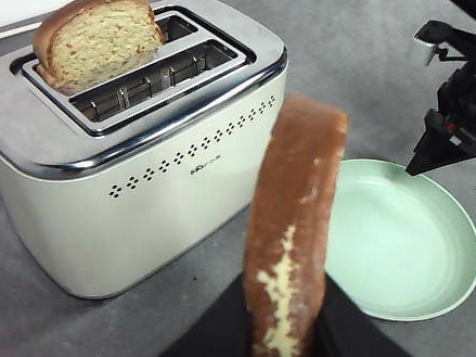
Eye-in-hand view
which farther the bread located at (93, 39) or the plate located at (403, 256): plate
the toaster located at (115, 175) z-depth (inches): 13.5
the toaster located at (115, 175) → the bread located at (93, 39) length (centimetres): 12.2
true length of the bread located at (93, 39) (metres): 0.100
